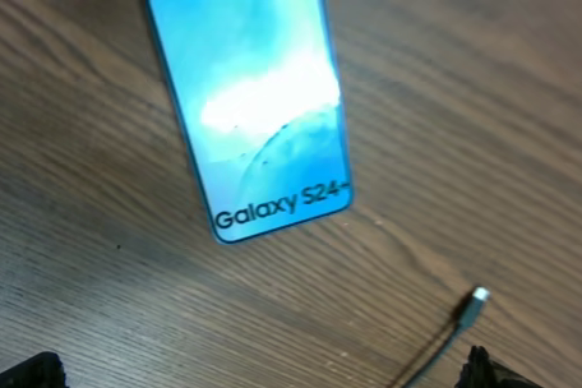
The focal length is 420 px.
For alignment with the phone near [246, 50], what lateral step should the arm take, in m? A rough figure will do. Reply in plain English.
Roughly 0.01 meters to the left for the phone near [246, 50].
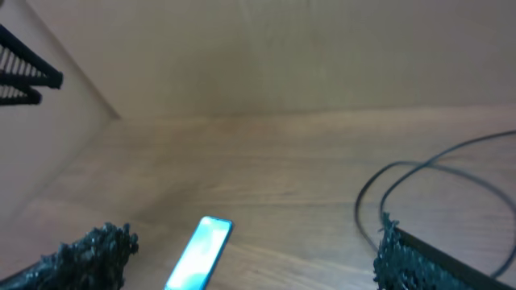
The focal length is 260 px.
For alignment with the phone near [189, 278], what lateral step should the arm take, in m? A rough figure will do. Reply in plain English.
Roughly 0.12 meters to the left for the phone near [189, 278].
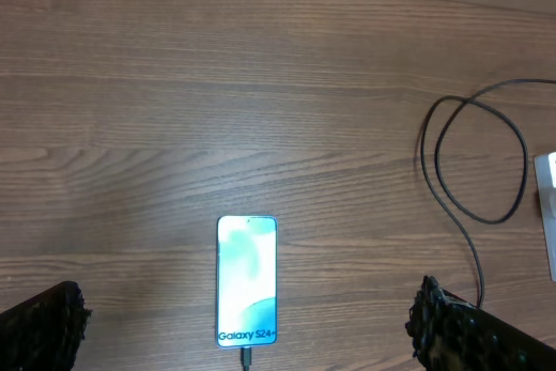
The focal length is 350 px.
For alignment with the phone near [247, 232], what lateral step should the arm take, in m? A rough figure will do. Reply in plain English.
Roughly 0.01 meters to the left for the phone near [247, 232].
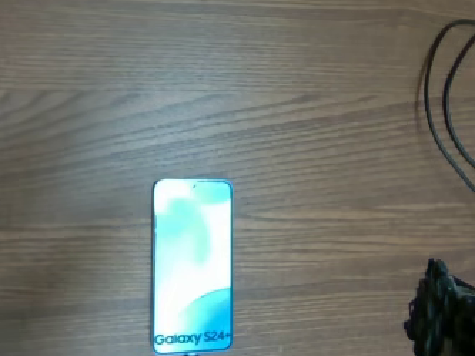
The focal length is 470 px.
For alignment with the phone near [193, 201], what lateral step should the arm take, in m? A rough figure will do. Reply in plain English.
Roughly 0.01 meters to the left for the phone near [193, 201].
